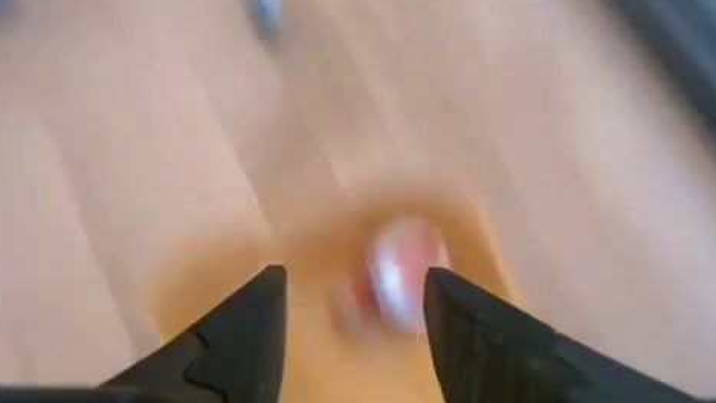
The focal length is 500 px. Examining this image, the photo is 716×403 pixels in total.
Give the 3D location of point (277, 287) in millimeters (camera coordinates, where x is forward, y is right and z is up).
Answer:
(93, -15, -16)

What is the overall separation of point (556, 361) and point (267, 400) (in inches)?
1.85

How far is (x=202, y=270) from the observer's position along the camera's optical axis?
262mm

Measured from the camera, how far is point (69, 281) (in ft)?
0.81

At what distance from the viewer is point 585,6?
0.38 m

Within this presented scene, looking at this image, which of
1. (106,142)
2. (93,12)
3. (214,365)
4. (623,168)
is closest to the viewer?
(214,365)

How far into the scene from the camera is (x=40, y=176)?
0.26 metres

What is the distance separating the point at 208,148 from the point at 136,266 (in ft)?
0.26

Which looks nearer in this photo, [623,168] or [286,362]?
[286,362]

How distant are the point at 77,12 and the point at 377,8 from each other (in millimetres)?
197

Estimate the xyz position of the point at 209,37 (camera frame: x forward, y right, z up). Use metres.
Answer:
(0.313, -0.095, 0.105)

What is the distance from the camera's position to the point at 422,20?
0.35m

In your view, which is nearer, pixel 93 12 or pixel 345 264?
pixel 345 264

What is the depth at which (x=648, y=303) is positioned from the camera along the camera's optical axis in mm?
305

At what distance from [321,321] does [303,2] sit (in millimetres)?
212

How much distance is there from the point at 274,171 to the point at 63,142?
123mm

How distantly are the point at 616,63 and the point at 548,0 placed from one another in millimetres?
65

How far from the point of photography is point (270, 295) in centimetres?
8.7

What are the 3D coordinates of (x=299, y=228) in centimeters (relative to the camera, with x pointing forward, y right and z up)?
(28.1, -3.4, -1.5)

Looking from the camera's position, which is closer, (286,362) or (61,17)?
(286,362)

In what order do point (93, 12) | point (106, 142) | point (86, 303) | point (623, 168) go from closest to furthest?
point (86, 303), point (106, 142), point (93, 12), point (623, 168)

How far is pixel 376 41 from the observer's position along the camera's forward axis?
33.5 centimetres

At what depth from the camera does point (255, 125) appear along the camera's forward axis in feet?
0.98
